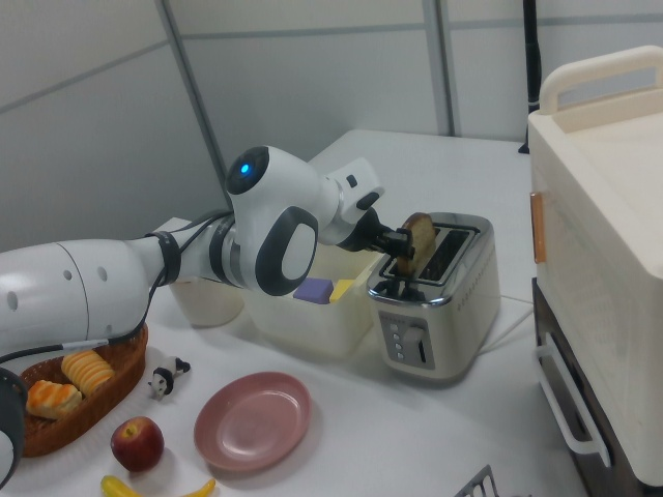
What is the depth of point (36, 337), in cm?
55.8
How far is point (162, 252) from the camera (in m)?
0.765
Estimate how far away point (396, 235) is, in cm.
91.2
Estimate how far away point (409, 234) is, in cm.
91.4
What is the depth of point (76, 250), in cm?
59.3
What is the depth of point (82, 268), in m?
0.587
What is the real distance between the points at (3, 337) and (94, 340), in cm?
8.1
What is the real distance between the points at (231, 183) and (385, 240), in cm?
26.2
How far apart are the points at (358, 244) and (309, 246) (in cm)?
13.5
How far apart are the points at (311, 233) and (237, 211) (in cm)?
9.4
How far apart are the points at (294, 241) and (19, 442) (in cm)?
36.0
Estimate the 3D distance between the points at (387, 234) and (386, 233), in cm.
0.2
